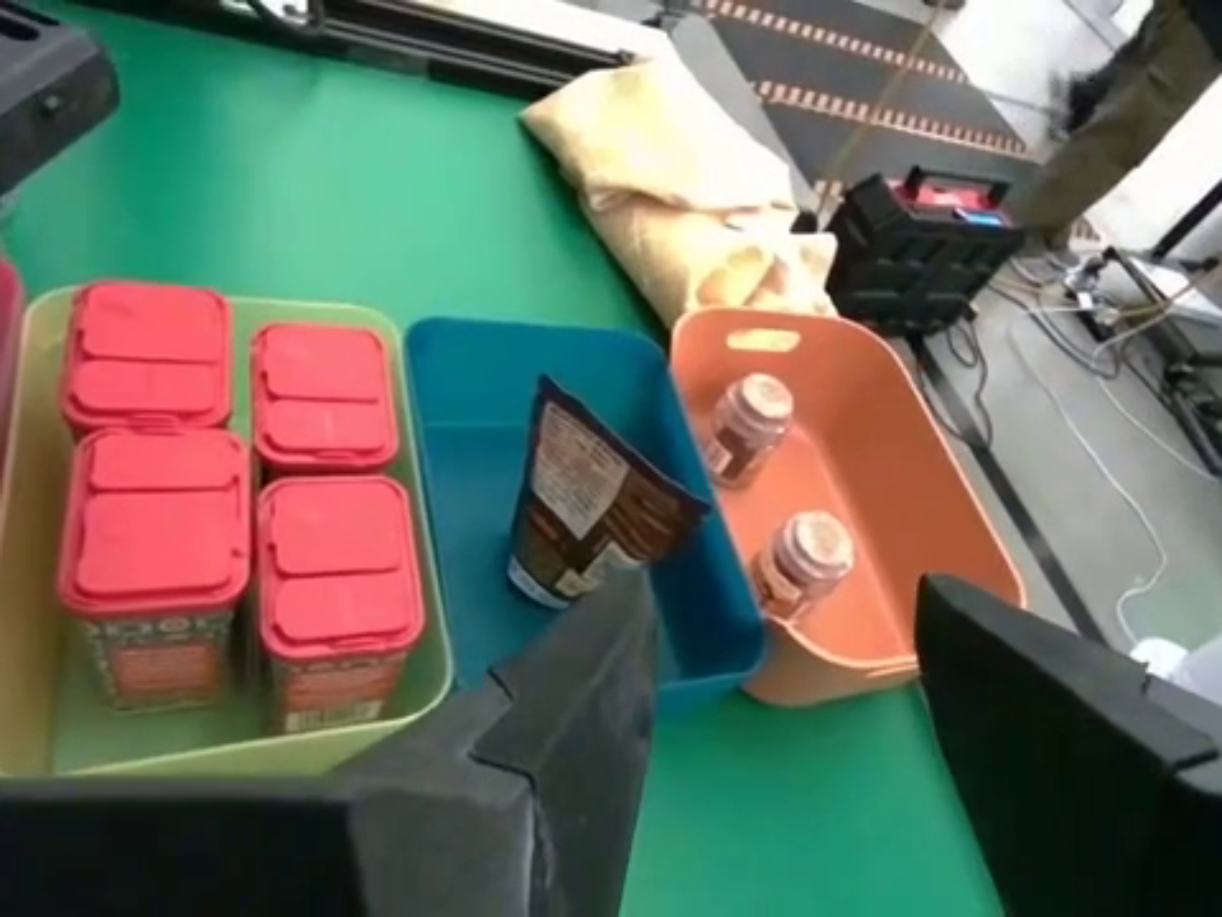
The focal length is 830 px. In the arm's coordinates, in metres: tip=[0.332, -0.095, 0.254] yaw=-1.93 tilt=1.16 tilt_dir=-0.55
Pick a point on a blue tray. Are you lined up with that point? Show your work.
Blue tray: at (467, 411)
Spot straight below the gripper: below the image
Error right in the image ≈ -0.050 m
Error up in the image ≈ 0.244 m
Image right, in the arm's axes = (cos(yaw), sin(yaw)) = (cos(-1.93), sin(-1.93)) = (-0.352, -0.936)
Image up, in the arm's axes = (-sin(yaw), cos(yaw)) = (0.936, -0.352)
Move = error right * image right + error up * image up = -0.050 * (-0.352, -0.936) + 0.244 * (0.936, -0.352) = (0.246, -0.039) m
New position = tip + move = (0.332, -0.095) + (0.246, -0.039) = (0.578, -0.134) m
Distance to move = sqrt(0.246^2 + (-0.039)^2) = 0.249 m
Lined up (within 0.02 m)? 0.249 >= 0.02, so no
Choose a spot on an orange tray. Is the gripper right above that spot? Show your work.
Orange tray: at (912, 485)
Spot straight below the gripper: below the image
Error right in the image ≈ 0.188 m
Error up in the image ≈ 0.249 m
Image right, in the arm's axes = (cos(yaw), sin(yaw)) = (cos(-1.93), sin(-1.93)) = (-0.352, -0.936)
Image up, in the arm's axes = (-sin(yaw), cos(yaw)) = (0.936, -0.352)
Move = error right * image right + error up * image up = 0.188 * (-0.352, -0.936) + 0.249 * (0.936, -0.352) = (0.167, -0.264) m
New position = tip + move = (0.332, -0.095) + (0.167, -0.264) = (0.499, -0.359) m
Distance to move = sqrt(0.167^2 + (-0.264)^2) = 0.312 m
Lined up (within 0.02 m)? 0.312 >= 0.02, so no
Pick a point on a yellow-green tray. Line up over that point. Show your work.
Yellow-green tray: at (42, 439)
Spot straight below the gripper: below the image
Error right in the image ≈ -0.180 m
Error up in the image ≈ 0.134 m
Image right, in the arm's axes = (cos(yaw), sin(yaw)) = (cos(-1.93), sin(-1.93)) = (-0.352, -0.936)
Image up, in the arm's axes = (-sin(yaw), cos(yaw)) = (0.936, -0.352)
Move = error right * image right + error up * image up = -0.180 * (-0.352, -0.936) + 0.134 * (0.936, -0.352) = (0.189, 0.121) m
New position = tip + move = (0.332, -0.095) + (0.189, 0.121) = (0.521, 0.026) m
Distance to move = sqrt(0.189^2 + 0.121^2) = 0.224 m
Lined up to begin with (within 0.02 m)? 0.224 >= 0.02, so no
